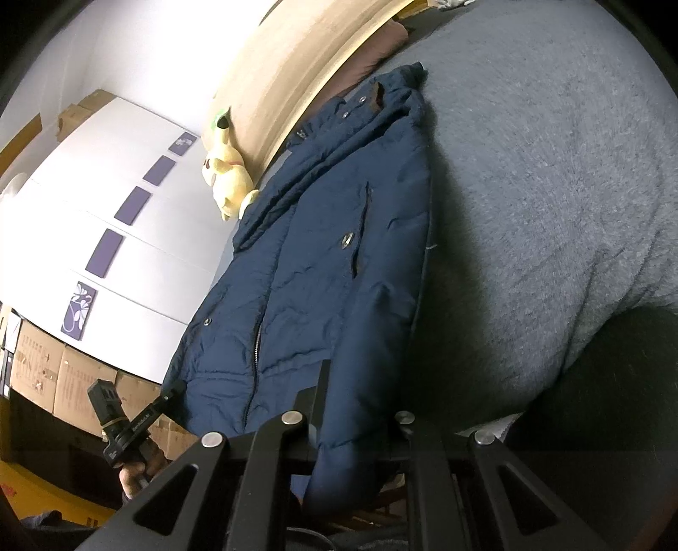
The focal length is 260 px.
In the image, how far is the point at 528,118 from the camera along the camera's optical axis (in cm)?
11.0

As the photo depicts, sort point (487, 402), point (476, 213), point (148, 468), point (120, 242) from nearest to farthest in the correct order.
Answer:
point (487, 402) → point (476, 213) → point (148, 468) → point (120, 242)

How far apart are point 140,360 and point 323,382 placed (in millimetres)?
1344

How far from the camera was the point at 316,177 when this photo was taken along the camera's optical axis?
29.9cm

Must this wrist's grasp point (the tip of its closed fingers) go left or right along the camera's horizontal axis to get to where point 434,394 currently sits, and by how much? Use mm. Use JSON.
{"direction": "right", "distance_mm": 44}

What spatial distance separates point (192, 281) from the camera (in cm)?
129.0

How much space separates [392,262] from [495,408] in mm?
80

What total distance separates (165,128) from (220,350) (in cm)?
190.9

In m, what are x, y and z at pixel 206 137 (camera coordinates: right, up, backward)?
(-0.564, 0.658, -0.838)

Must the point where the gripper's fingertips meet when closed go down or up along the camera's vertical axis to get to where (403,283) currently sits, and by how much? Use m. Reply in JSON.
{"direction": "up", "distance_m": 0.041}

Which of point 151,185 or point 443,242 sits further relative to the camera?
point 151,185

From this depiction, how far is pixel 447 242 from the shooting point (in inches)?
5.53

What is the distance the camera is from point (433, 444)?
0.066 metres

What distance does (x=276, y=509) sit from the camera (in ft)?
0.142

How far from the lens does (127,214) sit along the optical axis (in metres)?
1.039

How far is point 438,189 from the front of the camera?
0.524ft

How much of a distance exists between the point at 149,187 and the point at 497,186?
1.717 m

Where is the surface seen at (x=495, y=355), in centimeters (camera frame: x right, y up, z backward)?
(6.8, -2.7, -9.9)

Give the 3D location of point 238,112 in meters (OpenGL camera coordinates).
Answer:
(-0.340, 0.602, -0.662)

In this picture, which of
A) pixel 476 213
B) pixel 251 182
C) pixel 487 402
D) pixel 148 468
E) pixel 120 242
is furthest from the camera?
pixel 120 242

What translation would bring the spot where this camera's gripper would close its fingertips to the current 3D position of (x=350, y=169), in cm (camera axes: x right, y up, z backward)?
(0.8, 16.2, -11.2)

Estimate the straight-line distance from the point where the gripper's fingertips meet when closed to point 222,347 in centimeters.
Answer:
23.0

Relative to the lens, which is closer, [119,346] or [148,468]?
[148,468]

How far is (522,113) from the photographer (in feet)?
0.376

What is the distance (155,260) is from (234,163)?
32.02 inches

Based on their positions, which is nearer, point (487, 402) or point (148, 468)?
point (487, 402)
